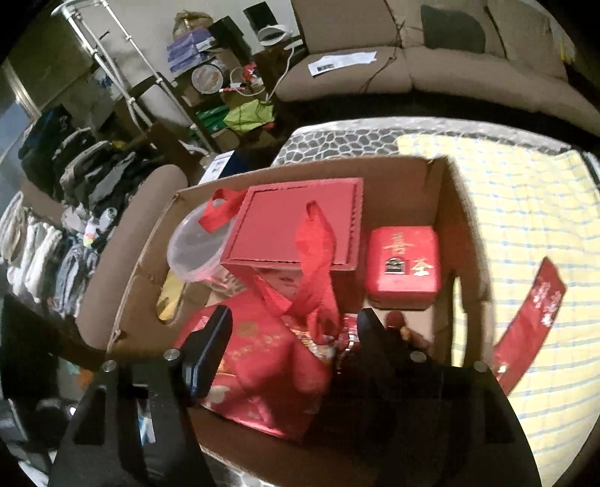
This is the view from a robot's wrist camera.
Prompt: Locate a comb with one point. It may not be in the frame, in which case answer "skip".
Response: skip

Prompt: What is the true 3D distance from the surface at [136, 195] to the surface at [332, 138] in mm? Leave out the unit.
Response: 709

